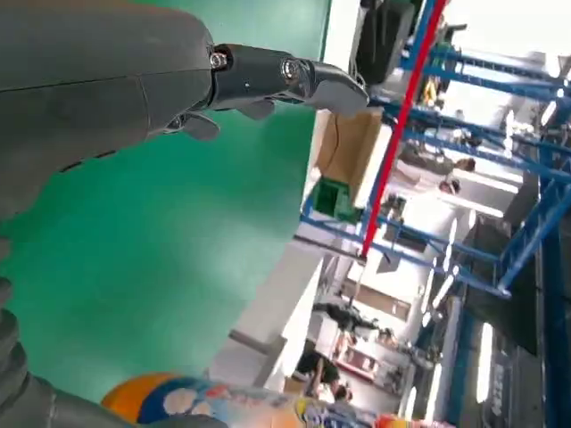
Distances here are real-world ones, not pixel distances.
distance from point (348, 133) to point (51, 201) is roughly 91.7 centimetres
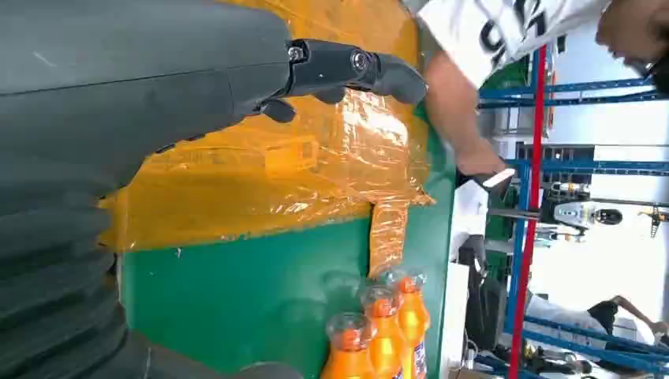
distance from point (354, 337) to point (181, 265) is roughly 24.6 centimetres
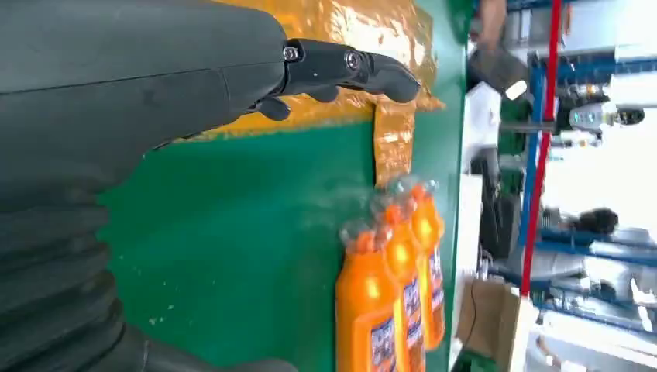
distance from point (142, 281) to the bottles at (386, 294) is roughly 27.5 centimetres
